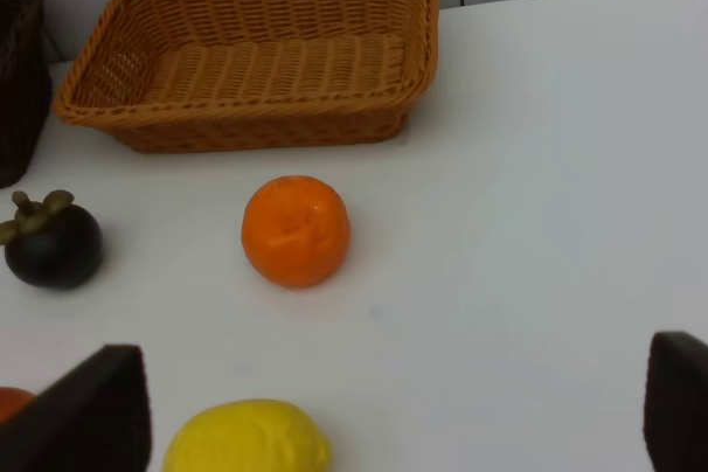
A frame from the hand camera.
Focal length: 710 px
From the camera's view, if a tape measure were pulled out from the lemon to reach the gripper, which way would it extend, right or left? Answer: right
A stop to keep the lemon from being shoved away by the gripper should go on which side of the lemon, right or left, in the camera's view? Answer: left
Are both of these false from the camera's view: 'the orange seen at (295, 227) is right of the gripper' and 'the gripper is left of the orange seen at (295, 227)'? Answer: yes
